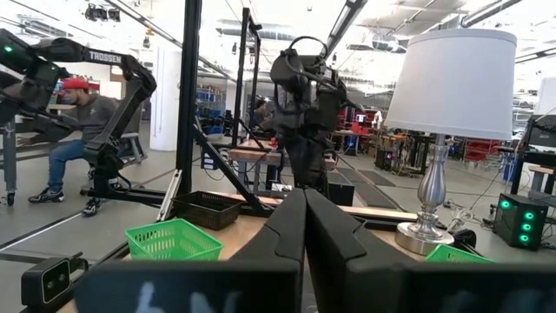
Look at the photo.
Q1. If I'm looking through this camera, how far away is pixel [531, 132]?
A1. 288.3 cm

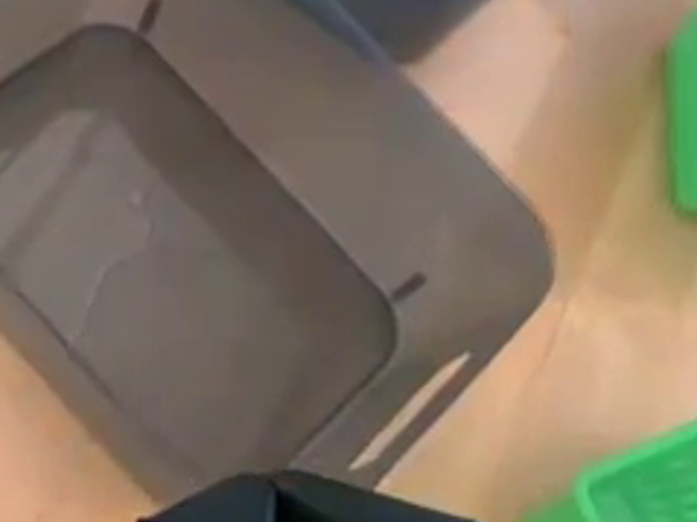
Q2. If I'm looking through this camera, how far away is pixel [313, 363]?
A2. 34.2 cm

